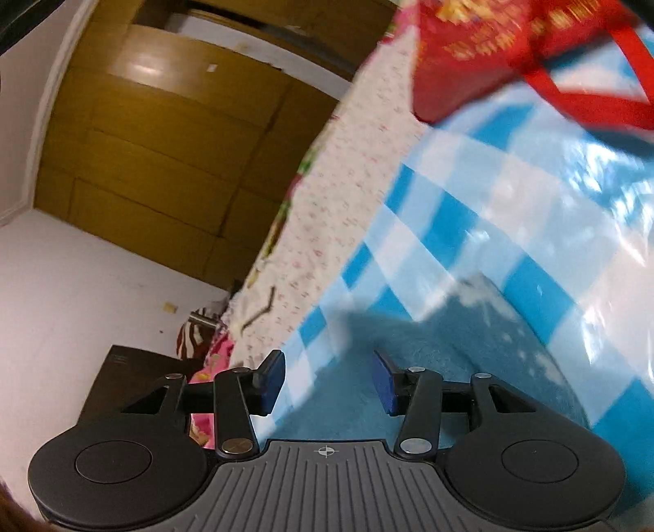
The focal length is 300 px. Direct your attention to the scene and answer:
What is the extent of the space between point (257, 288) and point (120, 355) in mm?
1098

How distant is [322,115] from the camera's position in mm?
1797

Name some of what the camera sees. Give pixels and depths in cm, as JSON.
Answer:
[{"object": "checked sheet", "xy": [510, 197], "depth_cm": 18.3}, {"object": "dark low cabinet", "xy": [122, 381], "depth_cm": 116.4}]

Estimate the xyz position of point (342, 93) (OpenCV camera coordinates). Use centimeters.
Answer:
(10.7, -146.5, 203.7)

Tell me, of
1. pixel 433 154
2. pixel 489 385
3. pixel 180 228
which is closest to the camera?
pixel 489 385

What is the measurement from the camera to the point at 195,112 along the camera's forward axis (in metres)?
1.64

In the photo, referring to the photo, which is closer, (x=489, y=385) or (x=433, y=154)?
(x=489, y=385)

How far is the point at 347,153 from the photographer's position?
2.050 feet

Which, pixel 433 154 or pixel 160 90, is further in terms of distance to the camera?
pixel 160 90

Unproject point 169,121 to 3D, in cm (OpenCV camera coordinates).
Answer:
(-106.9, -108.1, 163.2)

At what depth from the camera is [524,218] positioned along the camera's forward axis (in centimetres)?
17.1

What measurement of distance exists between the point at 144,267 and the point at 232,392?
7.887ft

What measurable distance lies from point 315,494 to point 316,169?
790 mm

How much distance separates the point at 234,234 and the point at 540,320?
218.4 cm

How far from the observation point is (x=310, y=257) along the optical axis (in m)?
0.57

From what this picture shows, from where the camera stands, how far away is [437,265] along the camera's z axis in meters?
0.25

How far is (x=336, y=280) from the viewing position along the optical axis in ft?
1.39

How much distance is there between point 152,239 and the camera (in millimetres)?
2049
